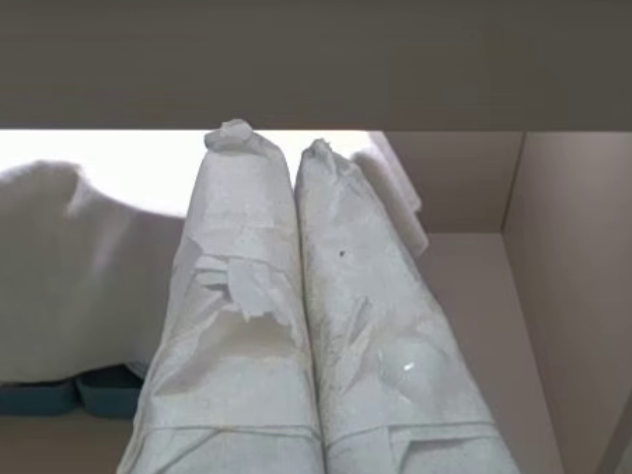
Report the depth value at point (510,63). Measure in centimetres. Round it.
48 cm
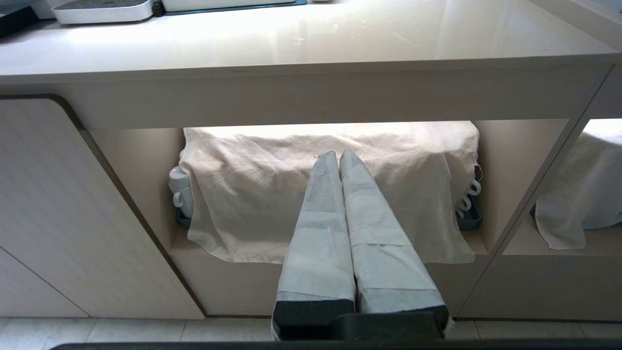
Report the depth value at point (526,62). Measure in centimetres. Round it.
43 cm
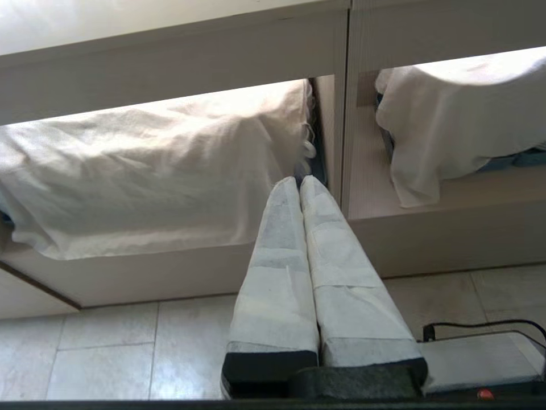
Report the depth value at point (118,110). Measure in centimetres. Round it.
77 cm
